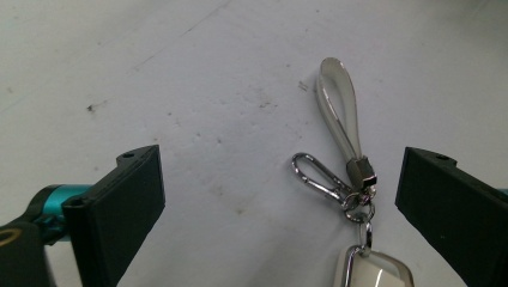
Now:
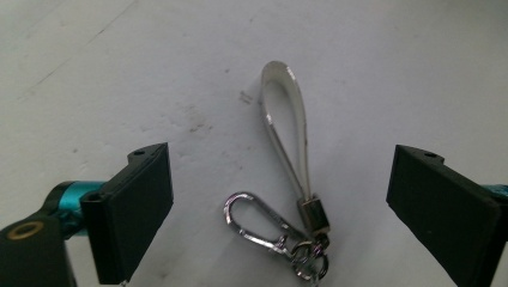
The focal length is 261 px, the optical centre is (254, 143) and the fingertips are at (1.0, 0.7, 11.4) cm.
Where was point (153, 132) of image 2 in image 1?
[231, 105]
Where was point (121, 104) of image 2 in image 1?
[205, 83]
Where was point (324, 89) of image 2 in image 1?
[366, 84]
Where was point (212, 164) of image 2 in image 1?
[278, 132]
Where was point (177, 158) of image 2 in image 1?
[250, 126]
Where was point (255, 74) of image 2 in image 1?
[310, 70]
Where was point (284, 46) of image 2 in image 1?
[333, 50]
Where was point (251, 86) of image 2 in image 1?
[307, 78]
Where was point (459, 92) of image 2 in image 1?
[476, 96]
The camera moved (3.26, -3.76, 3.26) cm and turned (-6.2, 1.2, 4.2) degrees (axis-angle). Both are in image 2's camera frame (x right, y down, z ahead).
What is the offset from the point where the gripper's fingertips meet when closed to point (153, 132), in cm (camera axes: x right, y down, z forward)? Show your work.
Match in image 1: (231, 105)
Lens distortion: small
With the camera's turn undone = (231, 105) rotated by (6.2, -1.2, -4.2) degrees = (221, 78)
Shift in x = 221 - 153 = 68 px
Pixels from centre = 221 - 254 = -33 px
Depth = (focal length × move right - pixels from centre × move ahead) / shift = (261 × 3.26 - (-33) × 3.26) / 68 = (850.86 - (-107.58)) / 68 = 958.44 / 68 = 14.1 cm
Right of the camera = (x - centre x) × depth / focal length = (153 - 254) × 14.1 / 261 = -5.5 cm
Down from the camera = (y - centre y) × depth / focal length = (132 - 143) × 14.1 / 261 = -0.6 cm
Offset = (right, down, depth) - fingertips = (-5.5, -0.6, 14.1) - (1.0, 0.7, 11.4) = (-6.5, -1.3, 2.7) cm
Would closing now pinch that exact spot? no
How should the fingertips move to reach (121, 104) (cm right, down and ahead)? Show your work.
Match in image 1: (205, 83)
Lens distortion: small
With the camera's turn undone = (205, 83) rotated by (6.2, -1.2, -4.2) degrees = (192, 56)
Shift in x = 192 - 121 = 71 px
Pixels from centre = 192 - 254 = -62 px
Depth = (focal length × move right - pixels from centre × move ahead) / shift = (261 × 3.26 - (-62) × 3.26) / 71 = (850.86 - (-202.12)) / 71 = 1052.98 / 71 = 14.8 cm
Right of the camera = (x - centre x) × depth / focal length = (121 - 254) × 14.8 / 261 = -7.5 cm
Down from the camera = (y - centre y) × depth / focal length = (104 - 143) × 14.8 / 261 = -2.2 cm
Offset = (right, down, depth) - fingertips = (-7.5, -2.2, 14.8) - (1.0, 0.7, 11.4) = (-8.5, -2.9, 3.4) cm
Would closing now pinch that exact spot? no
